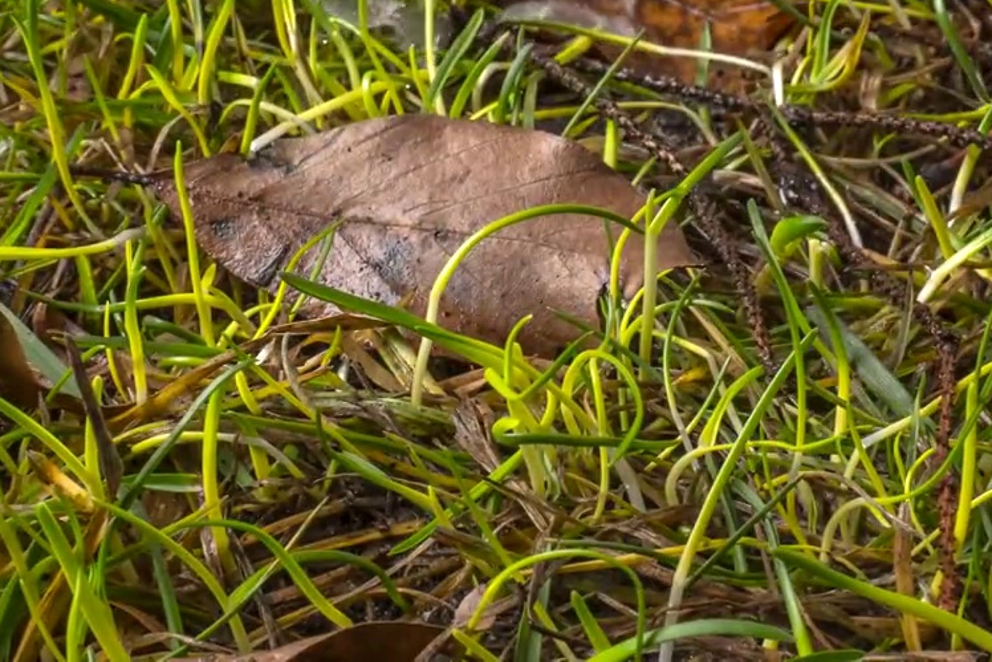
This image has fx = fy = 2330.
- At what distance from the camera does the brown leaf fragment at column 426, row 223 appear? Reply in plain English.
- Looks like 29.7 cm.
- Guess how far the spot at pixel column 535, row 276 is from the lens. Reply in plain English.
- It's about 29.2 cm away.
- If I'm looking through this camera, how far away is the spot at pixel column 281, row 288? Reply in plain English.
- About 29.0 cm from the camera.
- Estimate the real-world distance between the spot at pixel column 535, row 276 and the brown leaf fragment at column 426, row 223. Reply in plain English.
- Best guess: 1.7 cm.
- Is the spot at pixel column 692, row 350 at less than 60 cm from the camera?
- yes
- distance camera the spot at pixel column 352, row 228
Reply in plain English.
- Depth: 29.8 cm.
